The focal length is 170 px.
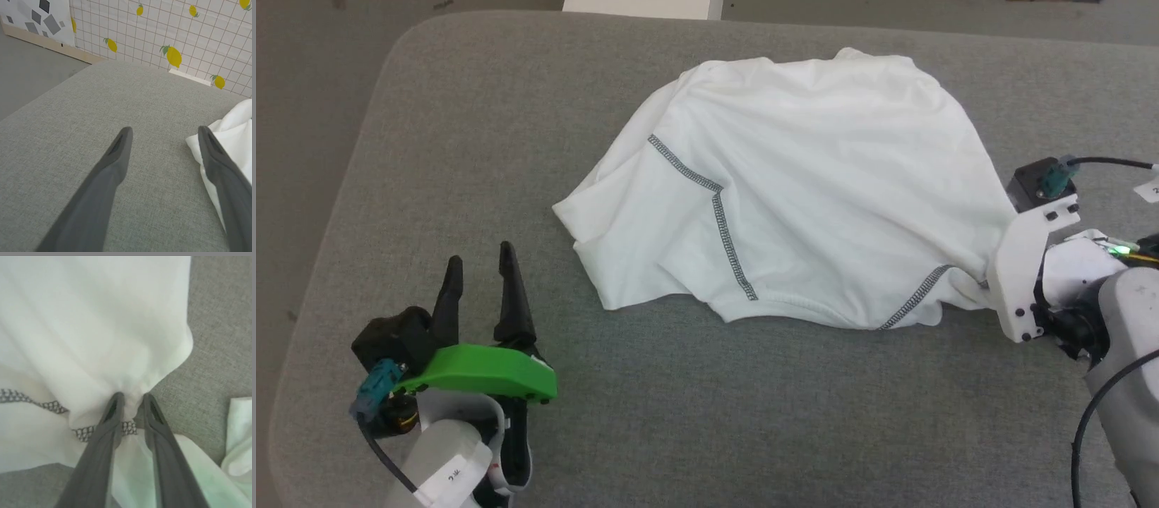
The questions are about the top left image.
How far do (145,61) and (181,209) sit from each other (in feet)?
2.79

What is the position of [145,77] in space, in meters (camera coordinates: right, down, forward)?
(0.040, -0.100, 0.350)

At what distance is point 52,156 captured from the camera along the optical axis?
8.05 inches

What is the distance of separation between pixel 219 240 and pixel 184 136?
4.94 inches

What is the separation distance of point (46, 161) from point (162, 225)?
0.14m

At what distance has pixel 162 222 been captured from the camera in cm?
15.4

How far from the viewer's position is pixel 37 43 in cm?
116.0

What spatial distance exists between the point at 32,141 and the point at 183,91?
0.25 metres

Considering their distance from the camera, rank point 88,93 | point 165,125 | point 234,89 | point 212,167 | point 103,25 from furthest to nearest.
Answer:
point 103,25 → point 234,89 → point 88,93 → point 165,125 → point 212,167

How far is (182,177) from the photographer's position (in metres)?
0.19

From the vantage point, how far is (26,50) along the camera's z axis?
3.781 ft

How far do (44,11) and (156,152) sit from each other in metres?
1.11

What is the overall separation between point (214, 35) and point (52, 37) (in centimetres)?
90.8

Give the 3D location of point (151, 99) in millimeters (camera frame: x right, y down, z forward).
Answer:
(43, -45, 290)

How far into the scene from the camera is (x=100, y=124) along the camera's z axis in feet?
0.80

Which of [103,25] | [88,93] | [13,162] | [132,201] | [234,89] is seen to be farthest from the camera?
[103,25]

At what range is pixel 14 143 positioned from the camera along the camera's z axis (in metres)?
0.22

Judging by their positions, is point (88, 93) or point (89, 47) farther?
point (89, 47)

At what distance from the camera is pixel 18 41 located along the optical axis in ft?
4.00

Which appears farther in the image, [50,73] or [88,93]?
[50,73]

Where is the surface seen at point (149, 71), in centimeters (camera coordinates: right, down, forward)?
(5.2, -12.3, 37.6)

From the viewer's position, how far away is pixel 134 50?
88.7cm

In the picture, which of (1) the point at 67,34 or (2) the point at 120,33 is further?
(1) the point at 67,34
